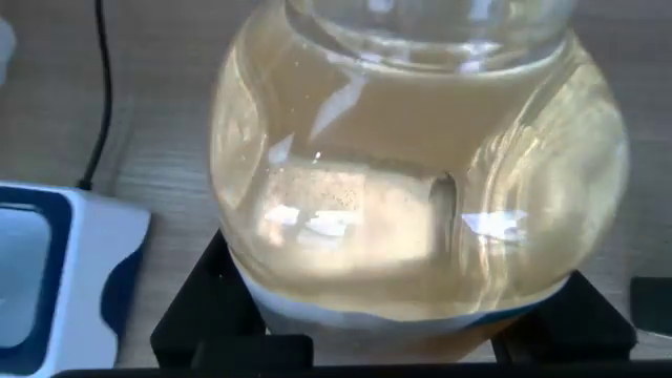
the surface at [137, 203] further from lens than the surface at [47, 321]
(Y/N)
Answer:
Y
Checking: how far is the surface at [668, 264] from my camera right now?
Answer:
Looking through the camera, the surface at [668, 264] is about 23.3 centimeters away.
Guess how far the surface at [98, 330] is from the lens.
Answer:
Relative to the camera, the surface at [98, 330] sits at a depth of 21.3 centimeters.
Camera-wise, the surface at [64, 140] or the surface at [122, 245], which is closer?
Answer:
Between the surface at [64, 140] and the surface at [122, 245], the one more in the foreground is the surface at [122, 245].
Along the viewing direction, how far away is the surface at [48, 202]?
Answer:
The depth of the surface at [48, 202] is 19.8 centimeters.
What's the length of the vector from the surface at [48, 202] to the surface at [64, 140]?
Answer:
A straight line from the surface at [48, 202] to the surface at [64, 140] would be 8.9 centimeters long.
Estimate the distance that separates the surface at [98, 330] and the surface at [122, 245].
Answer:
The 3D distance between the surface at [98, 330] and the surface at [122, 245] comes to 5.4 centimeters.
